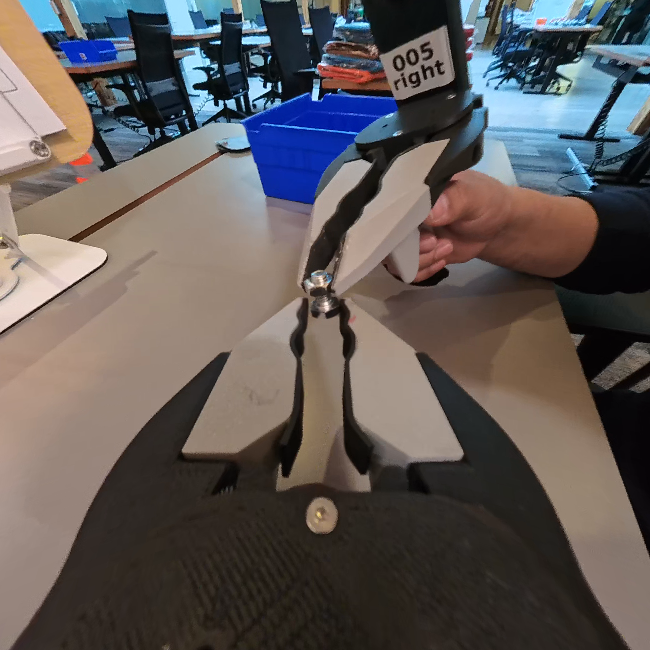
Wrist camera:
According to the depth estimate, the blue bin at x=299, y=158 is 0.375 metres from the camera.
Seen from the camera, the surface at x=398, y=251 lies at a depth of 0.144 metres.
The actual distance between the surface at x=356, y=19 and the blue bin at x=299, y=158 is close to 6.797 metres.
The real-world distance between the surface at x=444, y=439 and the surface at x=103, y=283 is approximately 0.377 metres.
